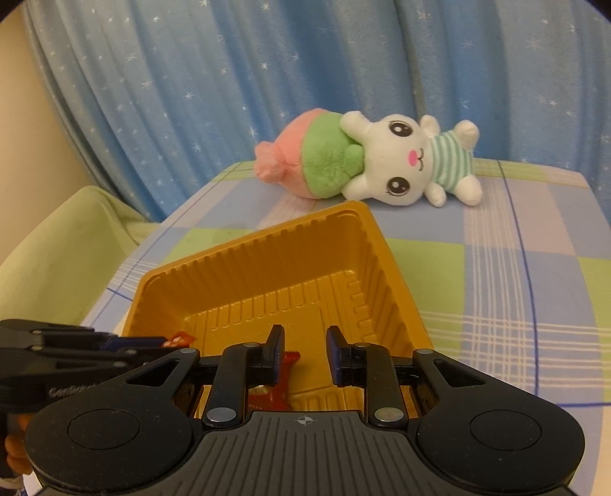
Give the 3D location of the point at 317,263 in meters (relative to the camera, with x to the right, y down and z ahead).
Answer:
(0.013, 0.000, 0.300)

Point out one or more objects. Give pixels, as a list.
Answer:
- green cushion [57, 244]

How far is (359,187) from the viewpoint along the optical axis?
0.366m

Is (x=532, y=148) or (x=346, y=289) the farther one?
(x=532, y=148)

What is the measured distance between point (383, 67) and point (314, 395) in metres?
0.495

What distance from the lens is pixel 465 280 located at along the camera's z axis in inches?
9.97

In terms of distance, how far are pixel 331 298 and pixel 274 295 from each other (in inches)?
2.59

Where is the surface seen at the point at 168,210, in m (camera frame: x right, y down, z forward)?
(-0.597, -0.236, 1.135)

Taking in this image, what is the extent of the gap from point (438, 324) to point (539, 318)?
103 millimetres

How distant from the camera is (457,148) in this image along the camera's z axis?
31.3cm

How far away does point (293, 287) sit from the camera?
313 millimetres

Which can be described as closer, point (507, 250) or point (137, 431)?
point (137, 431)

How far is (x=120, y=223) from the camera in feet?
3.723

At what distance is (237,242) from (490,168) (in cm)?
40.7

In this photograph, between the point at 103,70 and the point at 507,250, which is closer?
the point at 507,250

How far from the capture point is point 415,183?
1.080ft

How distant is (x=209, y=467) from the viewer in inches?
1.57

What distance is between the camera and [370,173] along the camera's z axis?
0.349m
